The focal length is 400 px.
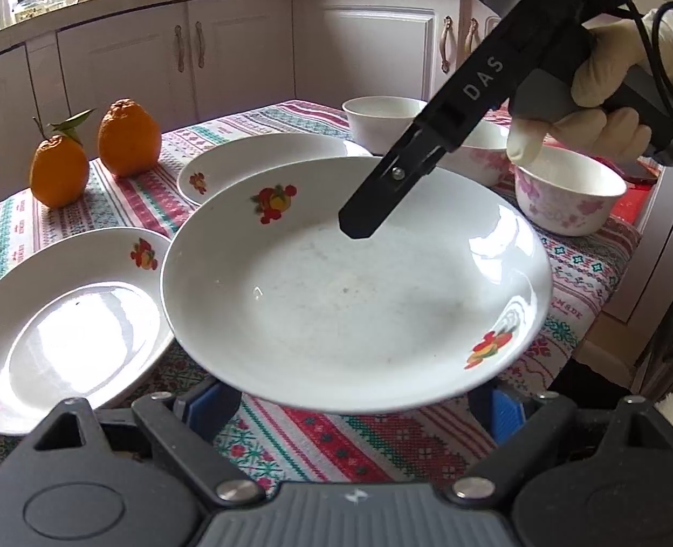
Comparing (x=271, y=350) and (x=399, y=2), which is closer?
(x=271, y=350)

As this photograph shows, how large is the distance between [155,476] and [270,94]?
4.465 feet

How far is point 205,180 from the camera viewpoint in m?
0.370

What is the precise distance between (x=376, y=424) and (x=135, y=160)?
15.79 inches

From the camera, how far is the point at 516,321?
0.146m

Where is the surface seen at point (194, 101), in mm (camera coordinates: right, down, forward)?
(-429, -515, 1077)

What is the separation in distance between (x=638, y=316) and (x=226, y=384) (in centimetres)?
100.4

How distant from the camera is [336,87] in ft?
3.813

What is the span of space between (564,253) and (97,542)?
0.340 metres

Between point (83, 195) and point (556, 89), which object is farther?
point (83, 195)

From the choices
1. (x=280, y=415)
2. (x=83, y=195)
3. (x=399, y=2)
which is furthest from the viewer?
(x=399, y=2)

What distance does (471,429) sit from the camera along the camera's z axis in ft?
0.577

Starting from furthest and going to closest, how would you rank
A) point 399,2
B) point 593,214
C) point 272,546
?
point 399,2 → point 593,214 → point 272,546

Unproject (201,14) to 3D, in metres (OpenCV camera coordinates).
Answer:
(-0.398, -0.744, 0.940)

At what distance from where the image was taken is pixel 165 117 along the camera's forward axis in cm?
103.6

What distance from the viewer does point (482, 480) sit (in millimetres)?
61

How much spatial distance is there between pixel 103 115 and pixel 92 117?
0.111 ft

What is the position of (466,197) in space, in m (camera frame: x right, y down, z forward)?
(0.069, -0.041, 0.206)

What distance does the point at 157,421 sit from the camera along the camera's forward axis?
8.3 cm

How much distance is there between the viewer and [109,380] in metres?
0.198

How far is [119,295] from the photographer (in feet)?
0.840

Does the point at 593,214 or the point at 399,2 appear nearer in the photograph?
the point at 593,214

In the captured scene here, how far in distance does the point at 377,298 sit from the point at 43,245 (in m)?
0.339
